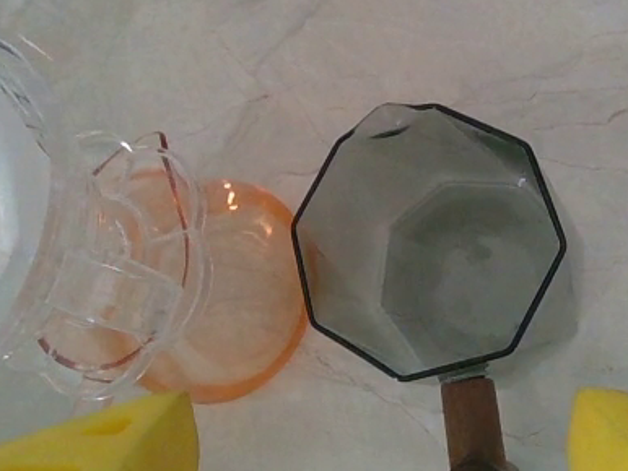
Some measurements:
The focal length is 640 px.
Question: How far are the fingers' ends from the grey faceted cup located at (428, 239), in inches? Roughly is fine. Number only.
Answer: 4

